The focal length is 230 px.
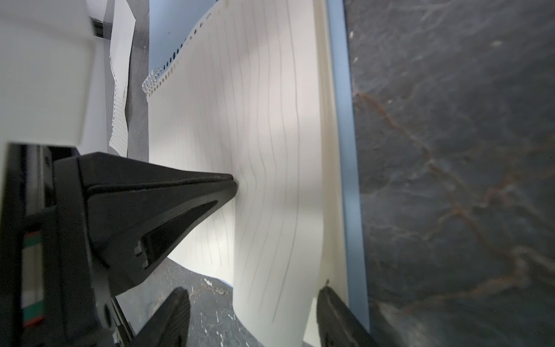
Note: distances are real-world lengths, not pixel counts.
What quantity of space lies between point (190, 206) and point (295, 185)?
0.182ft

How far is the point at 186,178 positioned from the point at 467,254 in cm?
11.5

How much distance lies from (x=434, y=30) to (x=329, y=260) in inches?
3.32

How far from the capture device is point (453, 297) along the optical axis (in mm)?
76

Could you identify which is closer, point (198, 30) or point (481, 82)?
point (481, 82)

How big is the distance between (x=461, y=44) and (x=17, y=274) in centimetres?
15.1

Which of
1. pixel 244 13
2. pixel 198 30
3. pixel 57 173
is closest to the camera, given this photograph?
pixel 57 173

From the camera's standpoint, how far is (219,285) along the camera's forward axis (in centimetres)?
17.5

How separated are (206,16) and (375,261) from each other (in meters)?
0.183

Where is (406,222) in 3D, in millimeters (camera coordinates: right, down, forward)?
(43, 15, 84)

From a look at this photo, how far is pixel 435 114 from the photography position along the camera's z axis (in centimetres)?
7.7

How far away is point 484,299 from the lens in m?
0.072

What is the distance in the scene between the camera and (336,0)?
98mm

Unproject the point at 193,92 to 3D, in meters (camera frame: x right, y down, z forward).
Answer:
(-0.071, -0.063, 0.183)

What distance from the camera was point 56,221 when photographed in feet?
0.253

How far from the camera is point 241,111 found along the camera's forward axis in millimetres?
137

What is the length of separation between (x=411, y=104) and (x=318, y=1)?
5.8 centimetres

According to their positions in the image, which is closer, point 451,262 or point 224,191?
point 451,262

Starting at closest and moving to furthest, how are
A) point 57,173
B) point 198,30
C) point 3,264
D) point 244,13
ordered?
1. point 3,264
2. point 57,173
3. point 244,13
4. point 198,30

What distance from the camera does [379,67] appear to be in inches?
3.46

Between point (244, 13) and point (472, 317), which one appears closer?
point (472, 317)

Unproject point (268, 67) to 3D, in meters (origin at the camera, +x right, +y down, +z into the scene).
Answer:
(-0.005, -0.052, 0.119)

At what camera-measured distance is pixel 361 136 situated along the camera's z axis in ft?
0.307
